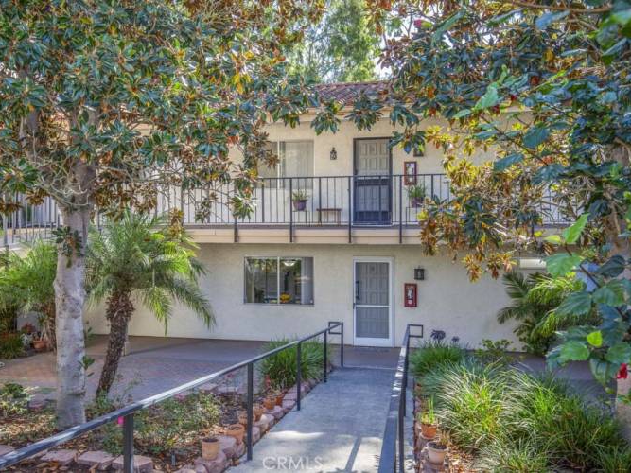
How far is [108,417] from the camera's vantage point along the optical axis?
140 inches

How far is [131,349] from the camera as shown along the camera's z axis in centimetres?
1367

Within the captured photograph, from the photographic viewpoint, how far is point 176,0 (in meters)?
7.61

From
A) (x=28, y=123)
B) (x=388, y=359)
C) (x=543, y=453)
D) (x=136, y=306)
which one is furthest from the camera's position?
(x=136, y=306)

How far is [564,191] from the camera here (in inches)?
258

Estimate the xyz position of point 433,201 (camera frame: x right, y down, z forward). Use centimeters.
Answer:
(154, -45, 716)

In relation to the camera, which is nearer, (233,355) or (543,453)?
(543,453)

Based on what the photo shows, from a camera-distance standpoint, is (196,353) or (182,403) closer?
(182,403)

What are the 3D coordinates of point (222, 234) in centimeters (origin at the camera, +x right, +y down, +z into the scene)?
(-226, -6, 1323)

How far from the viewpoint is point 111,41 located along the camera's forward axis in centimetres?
554

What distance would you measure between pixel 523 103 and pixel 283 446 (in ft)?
15.3

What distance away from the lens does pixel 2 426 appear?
22.2 ft

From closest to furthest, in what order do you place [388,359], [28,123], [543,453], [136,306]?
1. [543,453]
2. [28,123]
3. [388,359]
4. [136,306]

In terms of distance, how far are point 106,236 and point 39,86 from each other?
14.8 feet

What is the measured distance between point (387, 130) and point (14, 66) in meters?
9.86

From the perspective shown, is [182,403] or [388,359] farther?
[388,359]

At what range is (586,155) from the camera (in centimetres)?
346

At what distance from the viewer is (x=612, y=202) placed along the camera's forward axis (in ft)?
10.9

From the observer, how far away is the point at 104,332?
620 inches

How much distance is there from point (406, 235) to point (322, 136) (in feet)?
12.5

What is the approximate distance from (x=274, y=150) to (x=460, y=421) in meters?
10.2

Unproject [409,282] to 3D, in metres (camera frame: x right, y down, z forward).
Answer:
(2.36, 1.16, 13.89)

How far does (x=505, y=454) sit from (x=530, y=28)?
416 centimetres
